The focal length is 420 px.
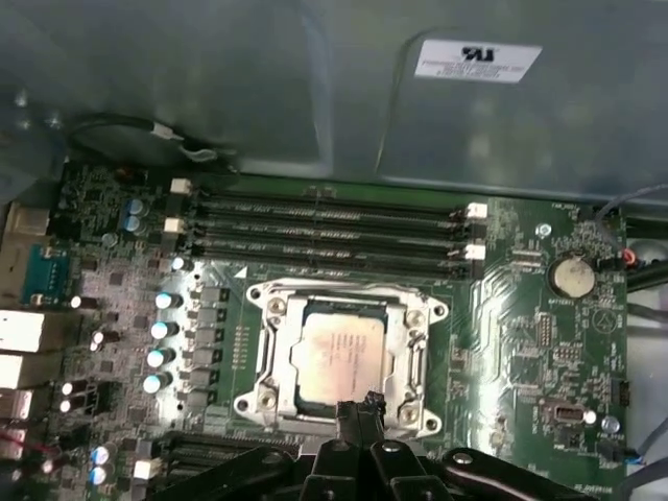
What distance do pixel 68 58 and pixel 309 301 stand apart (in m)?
0.14

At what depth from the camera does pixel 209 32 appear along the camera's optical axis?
4.52 inches

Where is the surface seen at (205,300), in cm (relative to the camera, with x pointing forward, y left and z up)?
(20.9, 6.4, -2.2)

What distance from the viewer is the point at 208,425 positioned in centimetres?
20.7

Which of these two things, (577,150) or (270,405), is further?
(270,405)

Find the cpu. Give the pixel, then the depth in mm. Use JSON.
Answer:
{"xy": [339, 354], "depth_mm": 203}

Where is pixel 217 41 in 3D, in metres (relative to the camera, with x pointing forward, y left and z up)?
(0.118, 0.033, 0.062)

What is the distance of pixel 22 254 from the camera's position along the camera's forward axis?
203 mm

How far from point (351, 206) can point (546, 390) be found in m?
0.14

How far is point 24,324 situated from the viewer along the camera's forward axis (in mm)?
187

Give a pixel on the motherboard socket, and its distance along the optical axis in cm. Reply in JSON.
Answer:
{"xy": [266, 350], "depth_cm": 20.7}

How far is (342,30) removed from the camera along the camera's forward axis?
106 mm

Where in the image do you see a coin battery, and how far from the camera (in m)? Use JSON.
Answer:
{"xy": [573, 276], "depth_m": 0.208}

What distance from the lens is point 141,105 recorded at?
0.16 metres

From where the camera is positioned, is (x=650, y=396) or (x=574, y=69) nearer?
(x=574, y=69)

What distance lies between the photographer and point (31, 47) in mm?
128

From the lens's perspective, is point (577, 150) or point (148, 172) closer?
point (577, 150)

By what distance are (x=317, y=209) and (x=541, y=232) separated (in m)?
0.12

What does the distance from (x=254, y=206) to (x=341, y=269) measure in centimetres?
5.8

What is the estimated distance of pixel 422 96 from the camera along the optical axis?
5.25 inches
